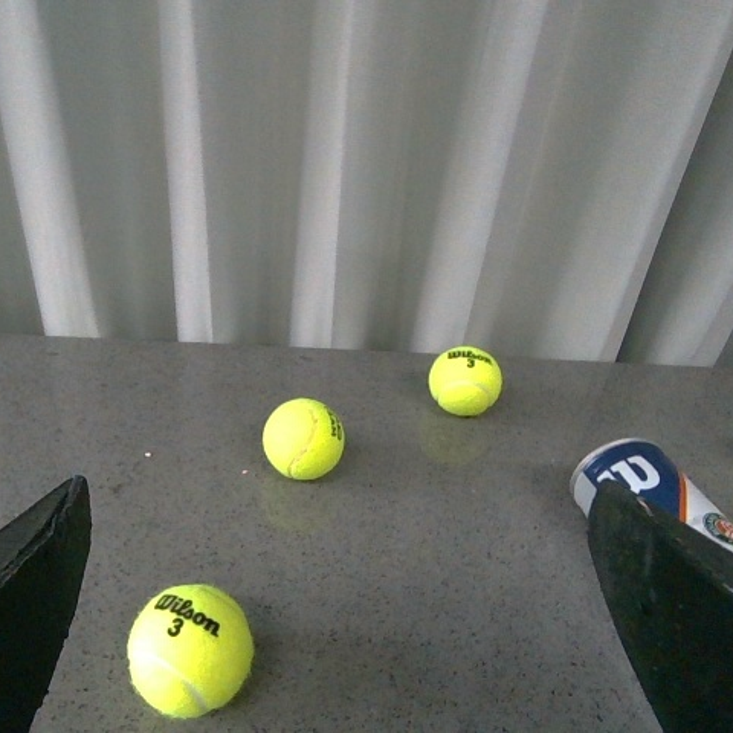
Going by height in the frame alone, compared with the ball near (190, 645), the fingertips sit higher.
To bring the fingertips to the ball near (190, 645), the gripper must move 5 centimeters to the left, 21 centimeters down and 12 centimeters forward.
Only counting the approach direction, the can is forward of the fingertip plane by 24 centimeters.
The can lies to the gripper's right.
